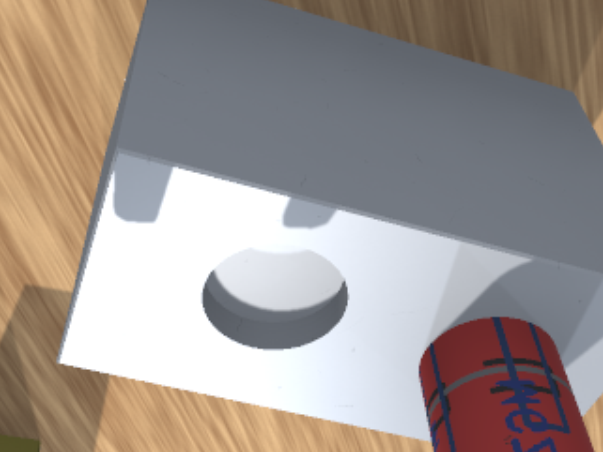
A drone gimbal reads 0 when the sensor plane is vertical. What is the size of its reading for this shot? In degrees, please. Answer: approximately 50°
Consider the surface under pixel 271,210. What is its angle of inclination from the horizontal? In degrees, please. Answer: approximately 0°
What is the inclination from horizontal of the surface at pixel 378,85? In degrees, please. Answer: approximately 90°
